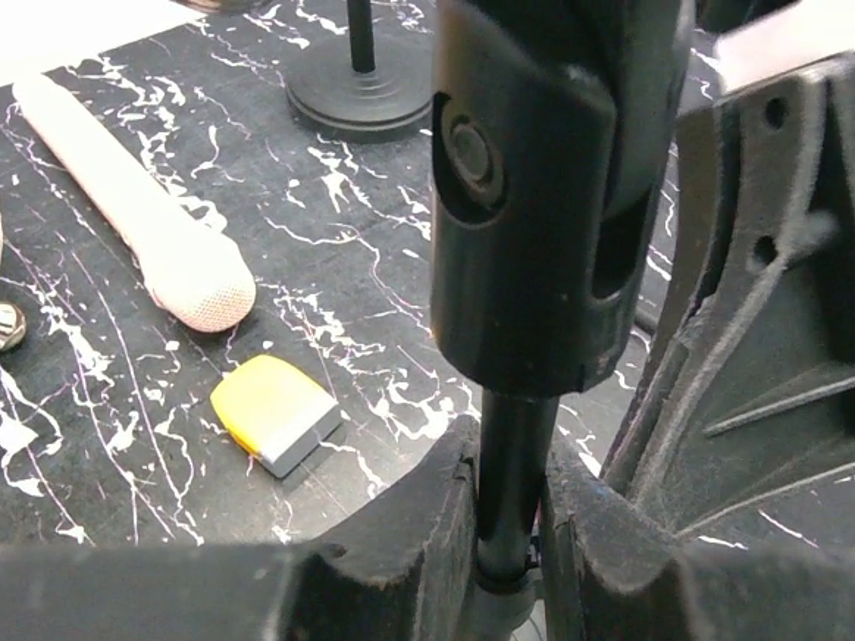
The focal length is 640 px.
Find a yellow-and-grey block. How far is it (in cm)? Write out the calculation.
Position in the image: (276, 410)
Edges: (235, 370), (323, 459)
Span in the image = sqrt((323 - 235)**2 + (459 - 370)**2) = 125 px
True span ~ 6.1 cm
Depth = focal length * true span / span in the image = 640 * 6.1 / 125 = 31.2 cm
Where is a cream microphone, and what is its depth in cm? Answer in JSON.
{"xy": [194, 271], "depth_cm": 31.6}
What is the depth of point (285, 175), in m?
0.414
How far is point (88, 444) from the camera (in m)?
0.302
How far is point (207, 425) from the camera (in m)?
0.315
